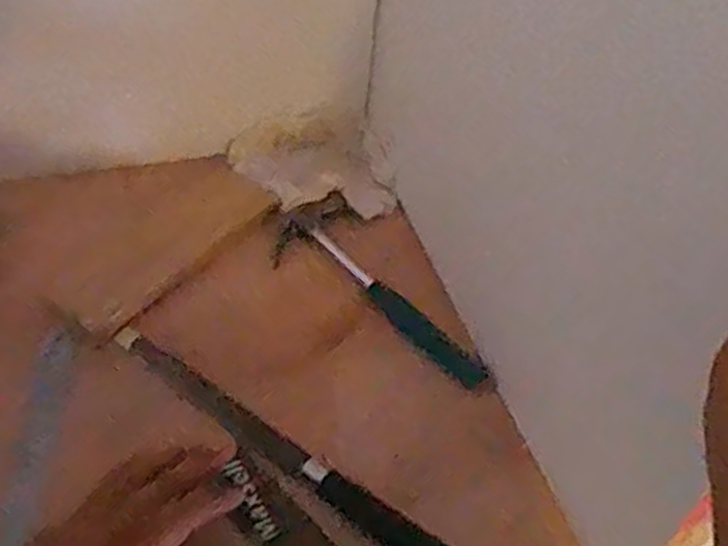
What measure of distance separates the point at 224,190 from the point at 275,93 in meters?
0.134

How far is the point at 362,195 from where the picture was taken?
80.7 centimetres

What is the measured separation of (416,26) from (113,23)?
0.999ft

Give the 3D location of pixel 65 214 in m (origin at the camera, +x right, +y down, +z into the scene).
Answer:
(-0.294, -0.058, 0.767)

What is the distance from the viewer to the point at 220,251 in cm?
74.2

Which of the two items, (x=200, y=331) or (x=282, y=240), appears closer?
(x=200, y=331)

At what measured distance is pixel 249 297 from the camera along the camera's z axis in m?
0.709

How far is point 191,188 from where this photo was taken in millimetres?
811

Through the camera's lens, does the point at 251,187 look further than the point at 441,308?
Yes

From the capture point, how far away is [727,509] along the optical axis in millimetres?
329

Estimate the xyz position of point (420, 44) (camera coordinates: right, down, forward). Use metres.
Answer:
(0.057, -0.235, 0.814)

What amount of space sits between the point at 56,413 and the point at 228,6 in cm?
43.9

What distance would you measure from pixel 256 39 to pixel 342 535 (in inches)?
20.19

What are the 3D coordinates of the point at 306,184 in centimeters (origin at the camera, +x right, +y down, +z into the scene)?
(-5.9, -9.1, 81.0)

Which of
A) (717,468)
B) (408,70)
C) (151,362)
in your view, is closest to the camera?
(717,468)

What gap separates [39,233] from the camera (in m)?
0.741

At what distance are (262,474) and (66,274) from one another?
0.898ft

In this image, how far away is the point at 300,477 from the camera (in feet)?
1.896

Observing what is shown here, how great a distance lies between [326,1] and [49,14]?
0.898ft

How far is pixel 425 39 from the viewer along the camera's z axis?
810 mm

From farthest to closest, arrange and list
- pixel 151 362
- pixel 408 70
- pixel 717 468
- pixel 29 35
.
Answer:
1. pixel 408 70
2. pixel 29 35
3. pixel 151 362
4. pixel 717 468

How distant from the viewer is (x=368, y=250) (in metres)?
0.757

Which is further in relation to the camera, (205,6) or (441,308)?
(205,6)
